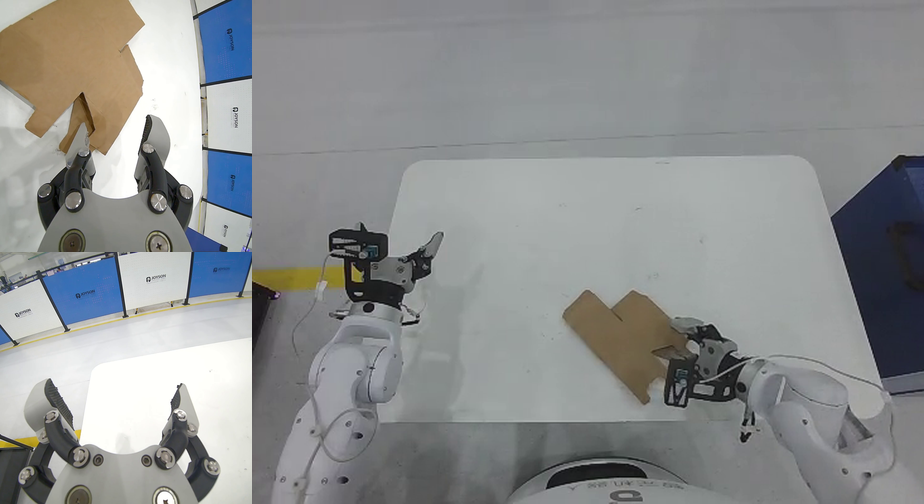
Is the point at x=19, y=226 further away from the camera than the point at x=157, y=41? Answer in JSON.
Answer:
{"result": false}
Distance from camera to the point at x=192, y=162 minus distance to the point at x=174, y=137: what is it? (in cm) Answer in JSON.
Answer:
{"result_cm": 8.8}
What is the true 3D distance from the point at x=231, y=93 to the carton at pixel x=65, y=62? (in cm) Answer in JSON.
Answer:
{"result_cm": 302.0}
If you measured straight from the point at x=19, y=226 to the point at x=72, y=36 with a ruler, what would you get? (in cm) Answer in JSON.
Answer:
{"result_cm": 20.7}
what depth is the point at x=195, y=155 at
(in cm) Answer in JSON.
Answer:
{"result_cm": 41.0}
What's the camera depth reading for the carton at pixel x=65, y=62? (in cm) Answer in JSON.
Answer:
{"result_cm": 11.8}
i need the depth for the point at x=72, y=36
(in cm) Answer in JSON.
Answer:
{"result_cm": 12.1}
